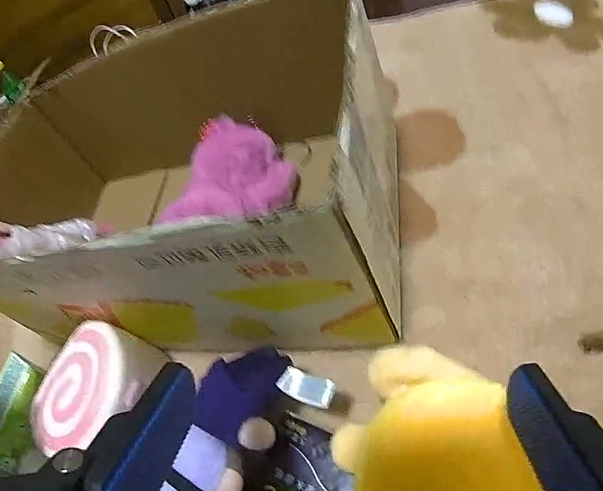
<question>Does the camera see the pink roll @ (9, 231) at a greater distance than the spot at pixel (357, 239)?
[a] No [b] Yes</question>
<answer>b</answer>
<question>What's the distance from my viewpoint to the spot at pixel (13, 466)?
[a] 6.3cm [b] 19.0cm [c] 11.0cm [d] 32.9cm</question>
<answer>b</answer>
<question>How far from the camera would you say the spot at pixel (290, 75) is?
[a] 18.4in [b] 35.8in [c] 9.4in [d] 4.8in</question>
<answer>c</answer>
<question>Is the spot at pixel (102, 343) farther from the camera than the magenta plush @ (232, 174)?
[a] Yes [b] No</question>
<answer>b</answer>
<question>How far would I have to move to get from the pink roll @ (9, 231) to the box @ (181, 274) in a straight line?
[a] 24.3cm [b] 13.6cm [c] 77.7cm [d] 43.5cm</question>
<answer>b</answer>
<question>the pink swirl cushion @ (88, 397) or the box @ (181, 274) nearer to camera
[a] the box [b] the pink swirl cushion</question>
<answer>a</answer>
